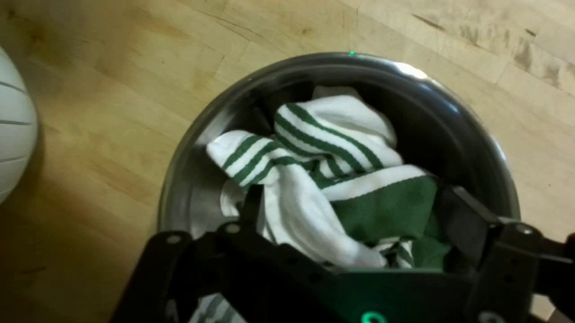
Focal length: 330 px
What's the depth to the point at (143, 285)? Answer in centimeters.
8.7

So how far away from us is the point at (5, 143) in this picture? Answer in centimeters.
23.9

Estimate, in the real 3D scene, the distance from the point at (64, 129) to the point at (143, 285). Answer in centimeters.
29.9

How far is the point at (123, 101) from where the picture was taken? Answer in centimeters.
31.4

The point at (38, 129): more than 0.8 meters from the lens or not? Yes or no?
no

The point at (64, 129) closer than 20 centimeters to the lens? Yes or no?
no

